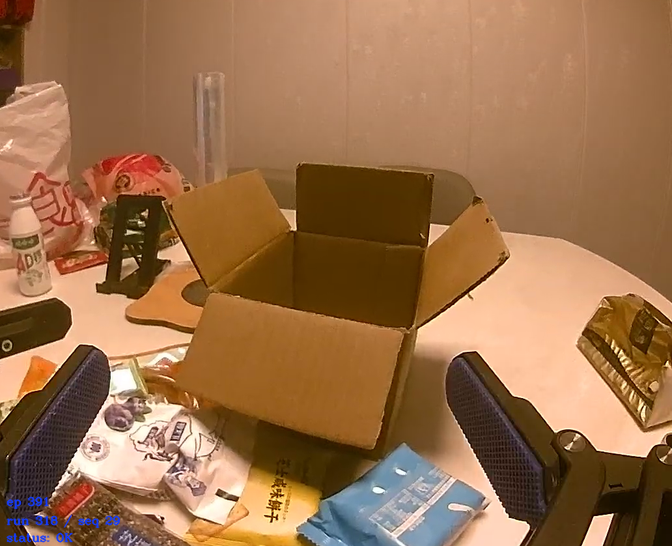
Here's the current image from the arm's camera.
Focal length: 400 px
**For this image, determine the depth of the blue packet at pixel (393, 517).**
18.4 centimetres

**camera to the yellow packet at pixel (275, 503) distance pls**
21.3 centimetres

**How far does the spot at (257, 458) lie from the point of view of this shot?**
24.6 centimetres

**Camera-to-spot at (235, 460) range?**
23.3 centimetres

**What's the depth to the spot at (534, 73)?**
101.8 centimetres

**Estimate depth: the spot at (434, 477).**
21.1 centimetres

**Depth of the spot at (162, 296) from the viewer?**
46.6 centimetres

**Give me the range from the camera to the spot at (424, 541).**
16.9 centimetres

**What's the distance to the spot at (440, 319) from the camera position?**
47.3 centimetres

